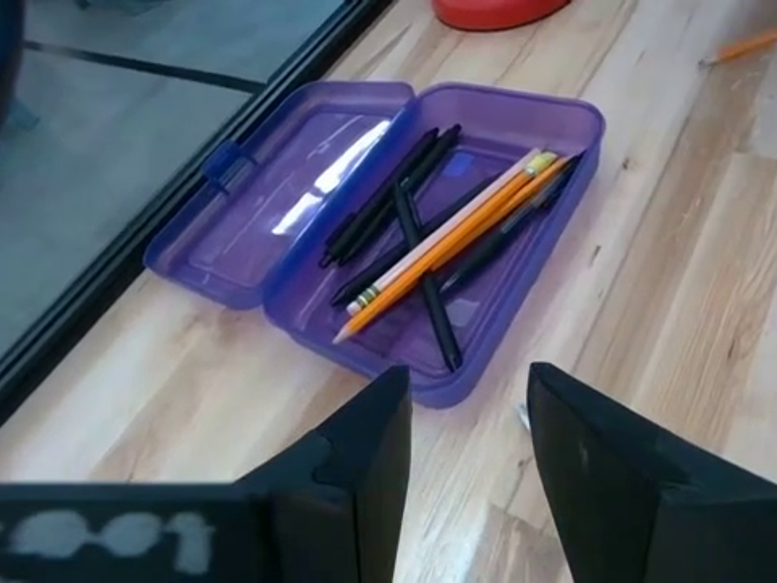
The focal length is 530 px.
> What's the along-axis gap between the gripper tips and the orange pencil @ column 467, row 232? [centimetres]
22.0
